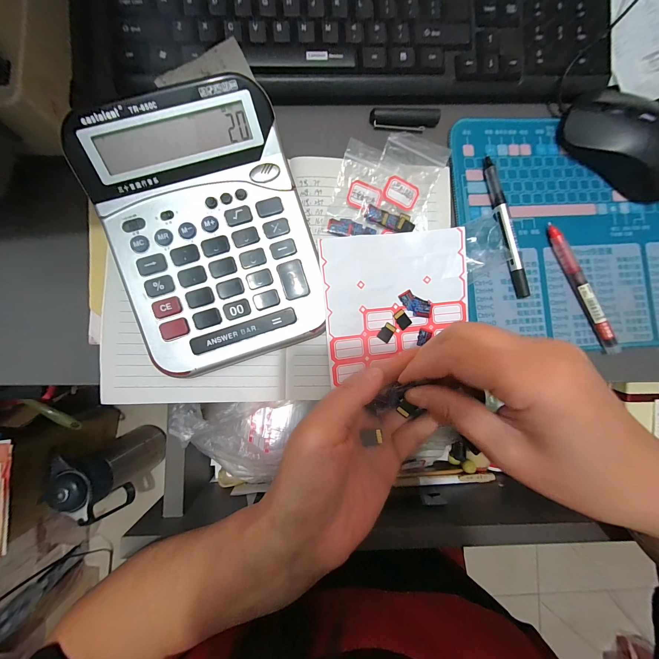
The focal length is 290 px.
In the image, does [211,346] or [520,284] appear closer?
[211,346]

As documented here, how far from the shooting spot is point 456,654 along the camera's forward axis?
0.175 meters

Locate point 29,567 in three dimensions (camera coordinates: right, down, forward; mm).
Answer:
(-785, 623, 746)

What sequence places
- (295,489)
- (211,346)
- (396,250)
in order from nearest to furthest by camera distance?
(295,489)
(211,346)
(396,250)

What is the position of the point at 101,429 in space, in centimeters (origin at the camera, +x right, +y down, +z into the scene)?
(-68.7, 30.1, 86.0)

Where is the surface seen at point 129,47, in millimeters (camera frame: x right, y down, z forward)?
(-151, -214, 216)

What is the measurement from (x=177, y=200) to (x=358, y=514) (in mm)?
241

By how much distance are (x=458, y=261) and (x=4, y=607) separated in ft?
4.025

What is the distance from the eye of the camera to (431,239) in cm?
23.1

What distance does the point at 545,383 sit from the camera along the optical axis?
125mm

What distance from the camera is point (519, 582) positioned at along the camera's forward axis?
1016mm

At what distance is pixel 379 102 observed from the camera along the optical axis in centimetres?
24.3

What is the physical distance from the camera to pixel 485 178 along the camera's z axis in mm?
246

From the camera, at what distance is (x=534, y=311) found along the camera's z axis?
9.58 inches

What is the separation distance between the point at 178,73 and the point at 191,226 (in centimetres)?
12.5

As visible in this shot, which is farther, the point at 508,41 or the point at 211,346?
the point at 508,41

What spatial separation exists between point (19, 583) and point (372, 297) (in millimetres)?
1157

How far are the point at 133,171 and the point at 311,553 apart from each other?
265 millimetres

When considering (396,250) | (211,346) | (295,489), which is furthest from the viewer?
(396,250)

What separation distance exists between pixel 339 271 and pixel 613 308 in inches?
9.57

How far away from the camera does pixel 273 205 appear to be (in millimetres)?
211

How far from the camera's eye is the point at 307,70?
0.746ft
